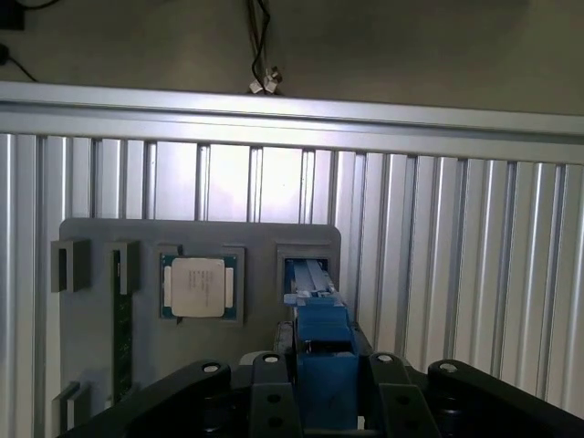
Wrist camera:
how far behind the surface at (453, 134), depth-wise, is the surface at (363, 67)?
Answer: Roughly 803 millimetres
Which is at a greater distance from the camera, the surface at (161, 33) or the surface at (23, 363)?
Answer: The surface at (161, 33)
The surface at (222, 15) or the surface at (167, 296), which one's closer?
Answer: The surface at (167, 296)
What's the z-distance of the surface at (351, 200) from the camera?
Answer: Roughly 274 millimetres
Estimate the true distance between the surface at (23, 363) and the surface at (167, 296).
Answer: Roughly 128 millimetres
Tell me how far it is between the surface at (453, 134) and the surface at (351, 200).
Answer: Roughly 94 millimetres
